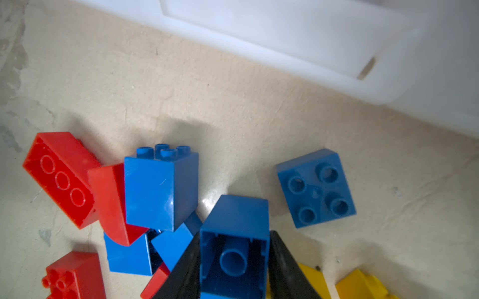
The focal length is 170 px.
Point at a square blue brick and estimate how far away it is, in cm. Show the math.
Position in the image: (311, 177)
Edge pixels: (286, 198), (346, 179)
Size in pixels = sqrt((346 - 286)^2 + (198 - 179)^2) = 63 px
Real size: about 3.3 cm
Distance = focal length * real size / size in pixels = 170 * 3.3 / 63 = 8.9 cm
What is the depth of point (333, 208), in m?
0.090
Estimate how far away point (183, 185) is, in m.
0.107
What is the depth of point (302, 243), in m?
0.117
